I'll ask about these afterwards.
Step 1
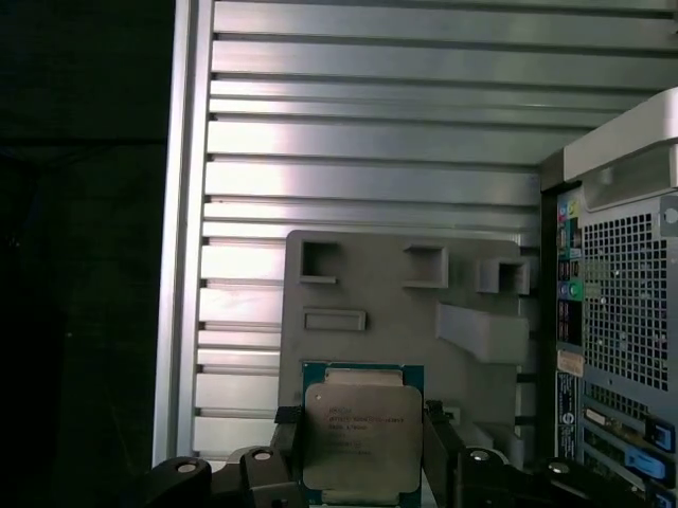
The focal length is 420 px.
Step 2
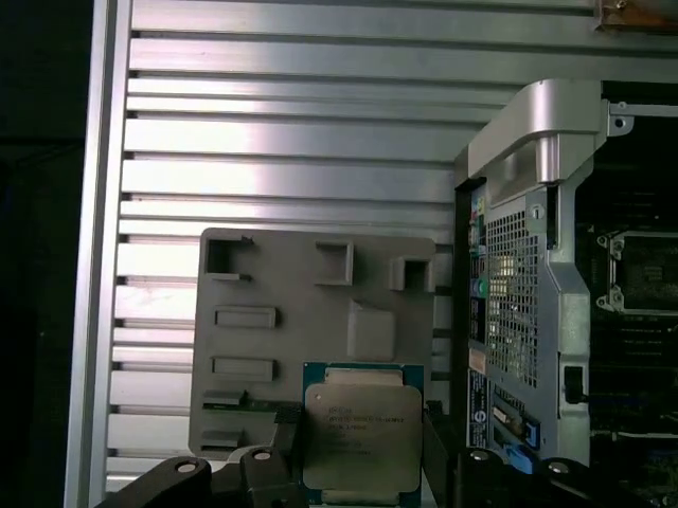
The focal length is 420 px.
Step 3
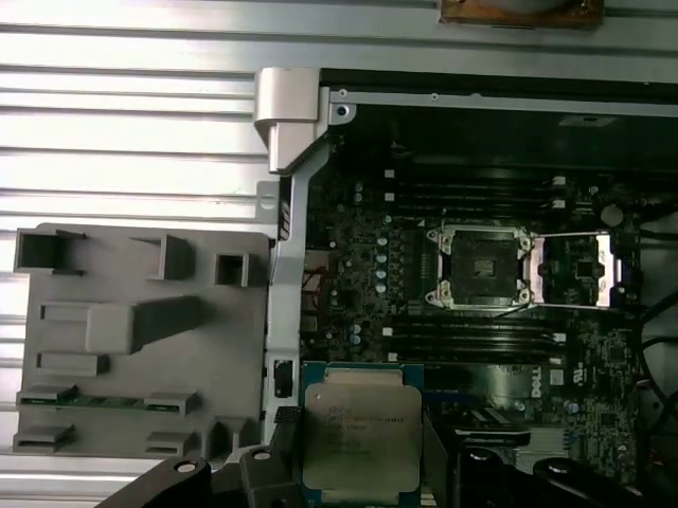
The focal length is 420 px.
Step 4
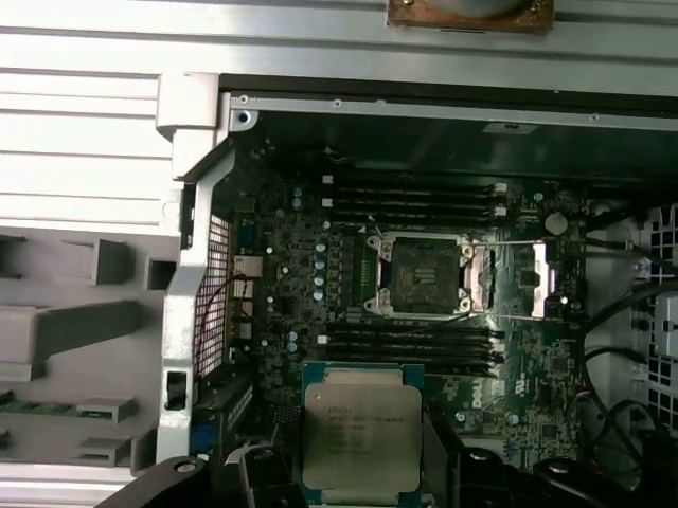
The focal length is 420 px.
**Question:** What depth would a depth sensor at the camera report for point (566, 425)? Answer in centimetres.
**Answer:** approximately 36.3 cm

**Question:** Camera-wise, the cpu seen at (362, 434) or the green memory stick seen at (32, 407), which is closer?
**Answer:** the cpu

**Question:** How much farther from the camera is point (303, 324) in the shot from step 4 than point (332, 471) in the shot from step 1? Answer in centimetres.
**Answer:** 21.4 cm

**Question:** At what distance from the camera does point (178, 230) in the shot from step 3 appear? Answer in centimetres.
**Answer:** approximately 38.8 cm

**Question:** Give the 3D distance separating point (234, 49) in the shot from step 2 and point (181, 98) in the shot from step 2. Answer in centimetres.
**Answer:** approximately 7.1 cm

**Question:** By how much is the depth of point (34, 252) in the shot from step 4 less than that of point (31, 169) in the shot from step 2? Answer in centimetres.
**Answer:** 85.5 cm

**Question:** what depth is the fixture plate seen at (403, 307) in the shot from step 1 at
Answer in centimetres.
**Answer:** approximately 38.8 cm

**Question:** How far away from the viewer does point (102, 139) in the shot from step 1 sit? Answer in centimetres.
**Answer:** approximately 122.7 cm

